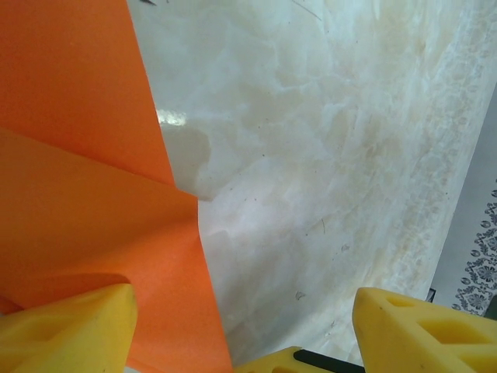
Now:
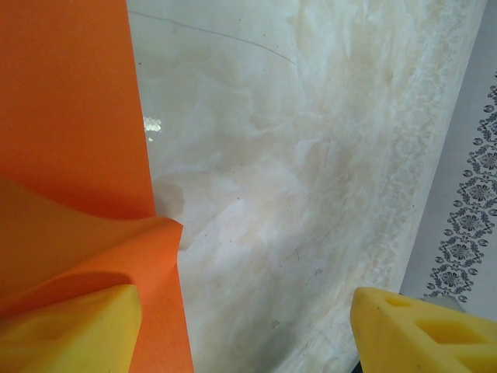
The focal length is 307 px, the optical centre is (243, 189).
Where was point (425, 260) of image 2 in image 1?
[459, 253]
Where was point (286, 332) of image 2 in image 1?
[312, 307]
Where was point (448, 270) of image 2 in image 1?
[485, 264]
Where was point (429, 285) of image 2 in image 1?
[463, 280]
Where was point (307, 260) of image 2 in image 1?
[334, 233]
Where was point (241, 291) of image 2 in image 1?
[266, 254]
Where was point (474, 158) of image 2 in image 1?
out of view
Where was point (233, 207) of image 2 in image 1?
[258, 164]
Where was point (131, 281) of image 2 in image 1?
moved
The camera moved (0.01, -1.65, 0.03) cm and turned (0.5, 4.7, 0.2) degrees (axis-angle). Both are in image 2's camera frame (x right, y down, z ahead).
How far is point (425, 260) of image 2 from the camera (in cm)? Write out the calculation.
Match in image 1: (459, 253)
Lens distortion: small
With the camera's turn undone = (459, 253) rotated by (-0.5, -4.7, -0.2) degrees = (424, 252)
Shift in y = 252 - 260 = -8 px, too small to triangulate
Depth ≈ 61.8 cm
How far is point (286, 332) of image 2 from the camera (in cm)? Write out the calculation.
Match in image 1: (312, 307)
Lens distortion: small
With the camera's turn undone = (312, 307) rotated by (-0.5, -4.7, -0.2) degrees = (287, 308)
Shift in y = 308 - 332 = -24 px
Pixels from centre = 308 - 189 = 119 px
Depth = (focal length × move down - pixels from centre × move ahead) / shift = (307 × (-1.65) - 119 × 0.03) / (-24) = (-506.55 - 3.57) / (-24) = -510.12 / (-24) = 21.3 cm
